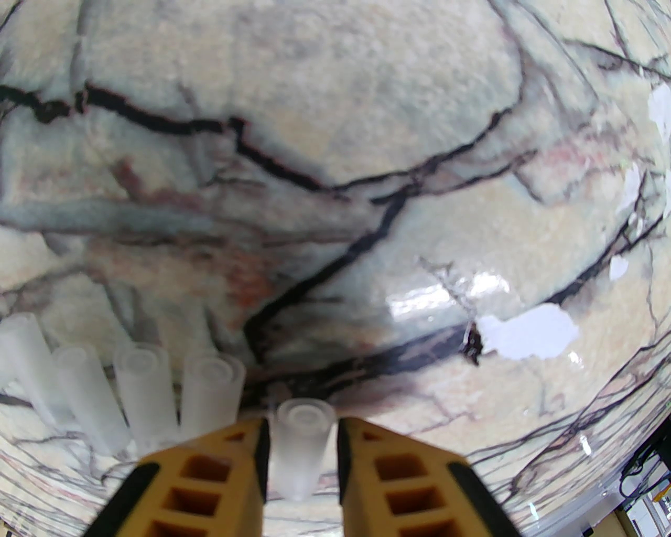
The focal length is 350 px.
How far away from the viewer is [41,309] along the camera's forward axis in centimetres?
7.9

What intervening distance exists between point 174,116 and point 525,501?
0.269 m

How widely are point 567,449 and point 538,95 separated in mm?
184

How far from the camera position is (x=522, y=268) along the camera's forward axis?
0.083m

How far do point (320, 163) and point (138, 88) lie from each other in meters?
0.043

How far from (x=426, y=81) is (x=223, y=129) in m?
0.045

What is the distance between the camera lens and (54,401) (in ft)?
0.276

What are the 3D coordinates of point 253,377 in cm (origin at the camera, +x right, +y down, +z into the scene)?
(-1.3, 3.2, 8.9)

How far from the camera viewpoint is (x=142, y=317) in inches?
3.19

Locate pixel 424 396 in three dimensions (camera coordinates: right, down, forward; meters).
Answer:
(0.036, 0.042, 0.096)

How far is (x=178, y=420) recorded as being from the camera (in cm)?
9.0

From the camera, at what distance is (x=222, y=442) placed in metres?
0.072

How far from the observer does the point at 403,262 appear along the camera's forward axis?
3.14 inches

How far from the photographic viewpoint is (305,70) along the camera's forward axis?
0.064 m

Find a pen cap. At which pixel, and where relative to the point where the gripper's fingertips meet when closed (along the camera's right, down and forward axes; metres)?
[305, 446], offset (0.005, 0.005, -0.008)

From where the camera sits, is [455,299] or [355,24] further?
[455,299]

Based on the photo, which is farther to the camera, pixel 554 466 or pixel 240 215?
pixel 554 466

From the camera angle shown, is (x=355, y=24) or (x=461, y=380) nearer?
(x=355, y=24)
